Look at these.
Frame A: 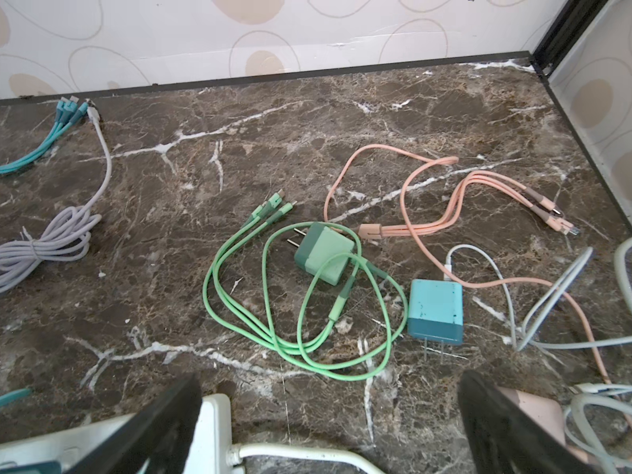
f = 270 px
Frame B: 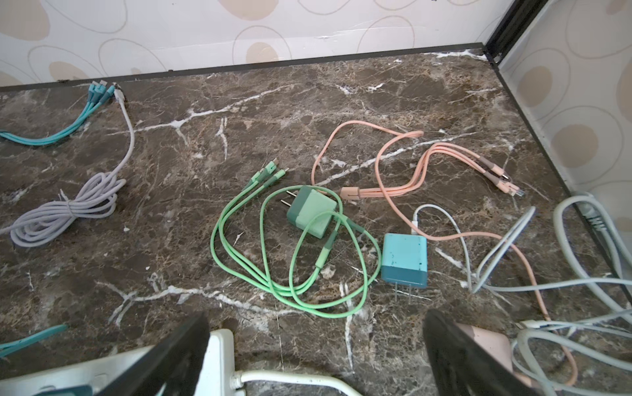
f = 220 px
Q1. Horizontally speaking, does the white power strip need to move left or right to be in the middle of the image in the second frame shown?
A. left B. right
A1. B. right

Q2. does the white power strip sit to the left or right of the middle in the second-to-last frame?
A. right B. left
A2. B. left

